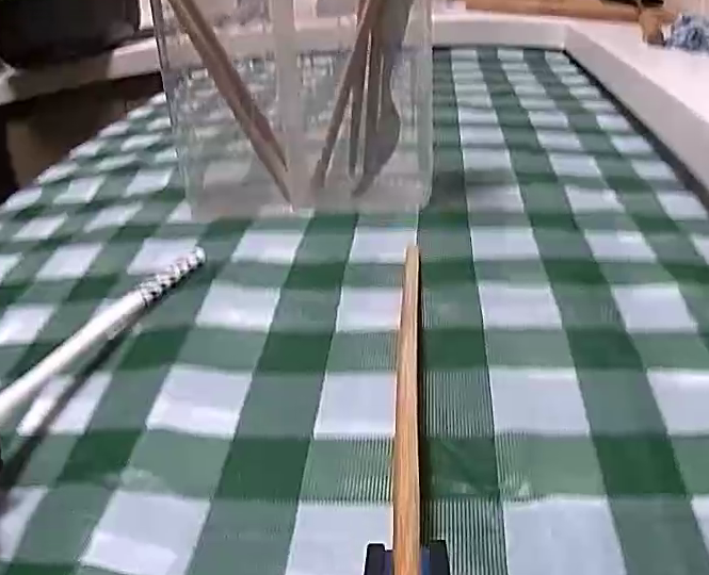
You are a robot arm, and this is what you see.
The depth of point 126,274 is 32.1 centimeters.
The 3D distance between point 352,470 and point 106,363 comes to 11.9 centimeters.
A straight line from point 401,506 to point 126,274 would be 23.2 centimeters long.
As the crow flies, point 616,67 to point 126,432 is 49.7 centimeters.
Point 401,506 sits 13.4 centimeters from the camera.
